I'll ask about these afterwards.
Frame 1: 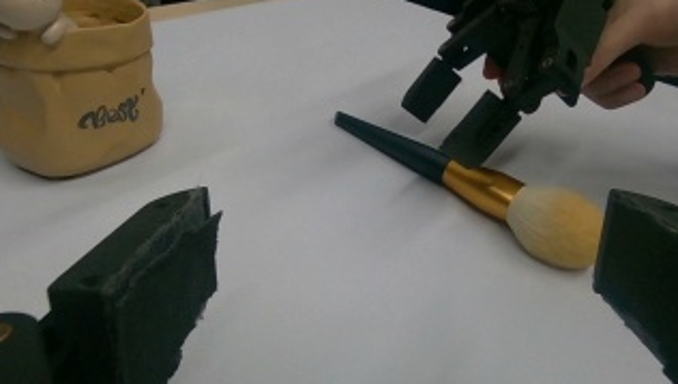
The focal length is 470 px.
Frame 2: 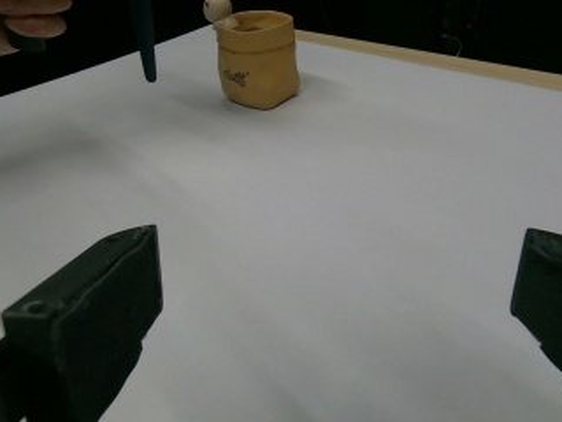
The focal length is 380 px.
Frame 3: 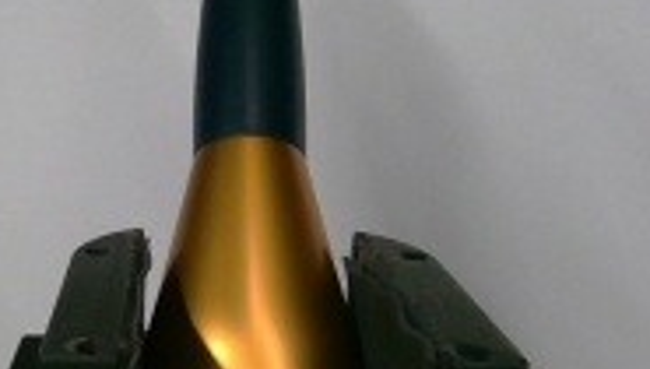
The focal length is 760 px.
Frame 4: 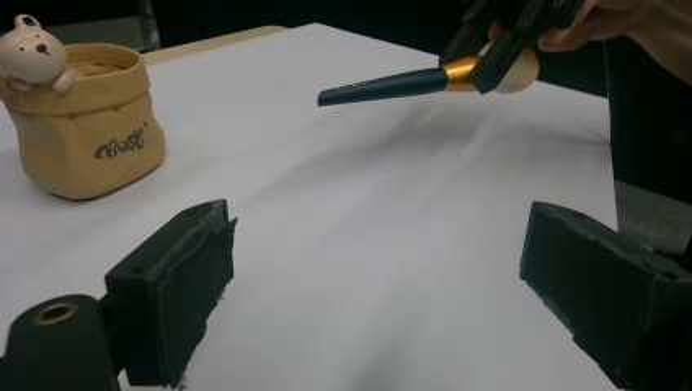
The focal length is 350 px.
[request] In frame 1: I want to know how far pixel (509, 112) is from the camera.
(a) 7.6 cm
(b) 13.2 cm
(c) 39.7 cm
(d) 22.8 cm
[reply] d
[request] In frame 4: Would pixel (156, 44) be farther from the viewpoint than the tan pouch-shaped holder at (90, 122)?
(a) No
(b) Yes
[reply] b
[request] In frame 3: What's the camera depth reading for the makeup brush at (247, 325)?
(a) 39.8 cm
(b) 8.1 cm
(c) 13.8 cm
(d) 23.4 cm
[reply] b
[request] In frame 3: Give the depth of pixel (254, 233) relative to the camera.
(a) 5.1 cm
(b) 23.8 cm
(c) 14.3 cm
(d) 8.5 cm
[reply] d
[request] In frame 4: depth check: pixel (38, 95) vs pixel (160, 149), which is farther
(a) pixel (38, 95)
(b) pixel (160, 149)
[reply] b
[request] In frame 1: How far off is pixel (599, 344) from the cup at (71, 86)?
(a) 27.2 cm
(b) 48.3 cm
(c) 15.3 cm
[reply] a
